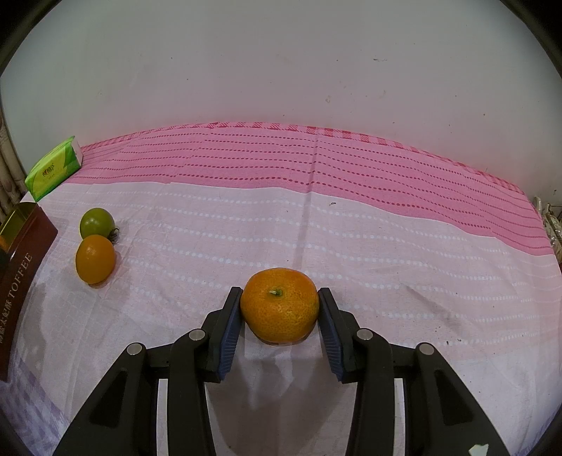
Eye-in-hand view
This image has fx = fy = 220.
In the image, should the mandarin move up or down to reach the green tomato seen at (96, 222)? Up.
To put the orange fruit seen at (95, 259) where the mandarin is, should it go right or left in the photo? Right.
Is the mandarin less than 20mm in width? No.
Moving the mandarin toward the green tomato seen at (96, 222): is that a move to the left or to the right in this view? Left.
